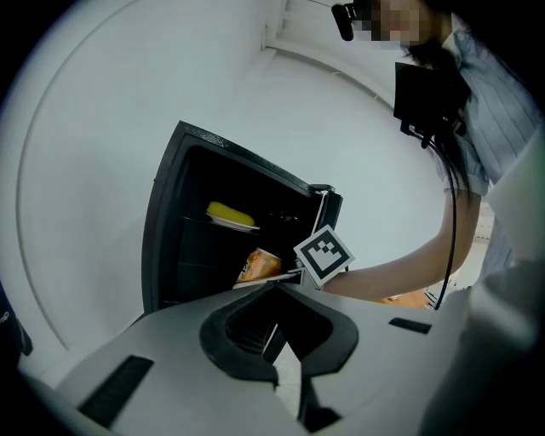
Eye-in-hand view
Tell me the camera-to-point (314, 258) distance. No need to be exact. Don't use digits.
Seventeen centimetres
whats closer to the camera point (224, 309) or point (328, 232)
Point (224, 309)
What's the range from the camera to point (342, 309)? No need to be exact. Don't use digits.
Six centimetres
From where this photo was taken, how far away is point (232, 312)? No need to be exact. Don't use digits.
Six centimetres
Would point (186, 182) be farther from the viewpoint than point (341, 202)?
No
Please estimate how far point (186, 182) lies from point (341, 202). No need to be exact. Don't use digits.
Thirty-eight centimetres
